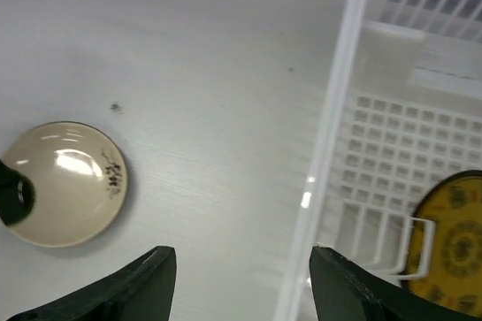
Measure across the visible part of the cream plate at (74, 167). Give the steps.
True size ~ 15.5 cm
Edges: (60, 122), (71, 245)
Size in the image = sqrt((71 - 60)**2 + (245 - 122)**2) = 123 px
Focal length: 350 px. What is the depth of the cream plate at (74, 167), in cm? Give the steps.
Distance from the camera = focal length * true size / size in the image = 350 * 15.5 / 123 = 44.1 cm
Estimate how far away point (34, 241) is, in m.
0.407
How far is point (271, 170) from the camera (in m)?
0.424
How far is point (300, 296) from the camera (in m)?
0.256
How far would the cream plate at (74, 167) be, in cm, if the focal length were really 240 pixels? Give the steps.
Distance from the camera = focal length * true size / size in the image = 240 * 15.5 / 123 = 30.2 cm
